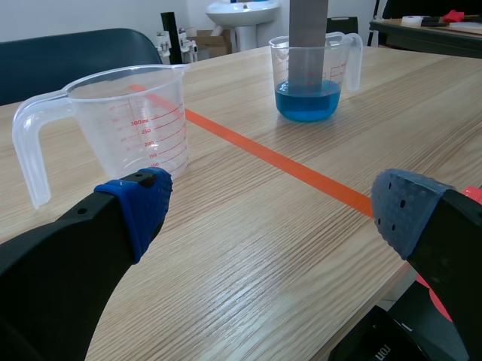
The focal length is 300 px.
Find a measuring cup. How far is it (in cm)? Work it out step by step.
Position in the image: (309, 74)
Edge pixels: (316, 47), (322, 119)
Span in the image = √((322 − 316)² + (119 − 47)²) = 72 px
Real span ≈ 8.1 cm
Depth = focal length × real span / span in the image = 300 × 8.1 / 72 = 33.8 cm
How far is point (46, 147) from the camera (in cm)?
34.0
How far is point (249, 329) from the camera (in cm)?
14.7
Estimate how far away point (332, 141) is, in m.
0.31
